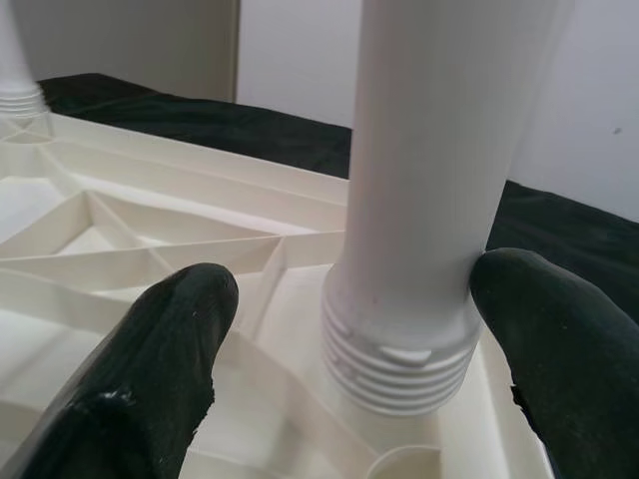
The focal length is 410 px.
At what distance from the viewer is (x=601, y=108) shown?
0.47 meters

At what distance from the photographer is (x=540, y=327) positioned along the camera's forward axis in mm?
73

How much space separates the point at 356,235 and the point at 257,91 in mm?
563

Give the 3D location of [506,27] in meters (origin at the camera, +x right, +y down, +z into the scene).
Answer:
(0.031, -0.034, 0.066)

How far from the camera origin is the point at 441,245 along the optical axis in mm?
84

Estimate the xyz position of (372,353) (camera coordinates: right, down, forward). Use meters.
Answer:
(0.013, 0.029, 0.098)

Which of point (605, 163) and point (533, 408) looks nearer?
point (533, 408)

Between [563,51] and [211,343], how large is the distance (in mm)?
539

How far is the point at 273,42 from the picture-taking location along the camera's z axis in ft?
1.87

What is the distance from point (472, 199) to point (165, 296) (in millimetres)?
63

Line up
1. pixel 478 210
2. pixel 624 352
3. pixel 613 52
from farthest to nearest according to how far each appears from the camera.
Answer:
pixel 613 52 → pixel 478 210 → pixel 624 352

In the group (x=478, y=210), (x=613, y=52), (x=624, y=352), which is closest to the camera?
(x=624, y=352)

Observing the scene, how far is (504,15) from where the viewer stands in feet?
0.21

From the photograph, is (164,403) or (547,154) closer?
(164,403)

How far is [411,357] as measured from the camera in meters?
0.10

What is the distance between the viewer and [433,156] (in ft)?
0.25

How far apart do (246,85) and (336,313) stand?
57.1 centimetres

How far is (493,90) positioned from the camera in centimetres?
7.2

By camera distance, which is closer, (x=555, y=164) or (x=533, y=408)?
(x=533, y=408)

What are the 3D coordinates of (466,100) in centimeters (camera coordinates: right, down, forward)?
(2.7, -2.4, 7.2)

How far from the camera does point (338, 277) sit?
0.341 feet

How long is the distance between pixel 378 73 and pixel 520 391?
2.71 inches

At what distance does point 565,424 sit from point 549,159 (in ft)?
1.74
